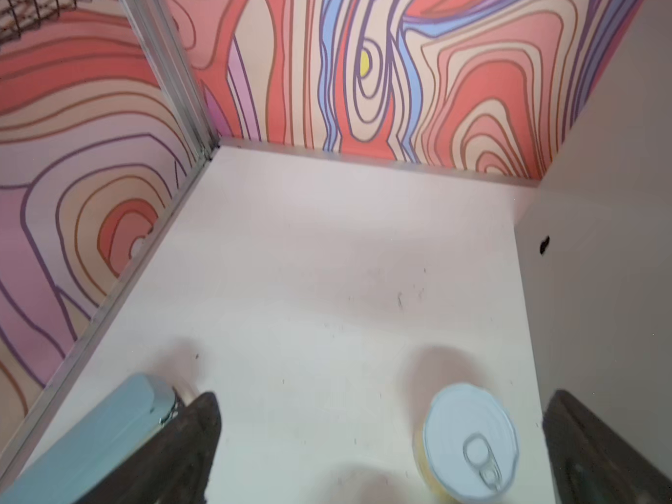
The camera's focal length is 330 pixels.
<question>Hey, how wide's the white-lidded can? (Unit: millimetres) Roughly is fine. Tell me briefly.</question>
<answer>Close to 74 millimetres.</answer>
<question>What's the distance to the white-lidded can from the camera position? (Unit: millimetres) Roughly is fine. Answer in a sentence.</question>
<answer>I'd say 254 millimetres.</answer>
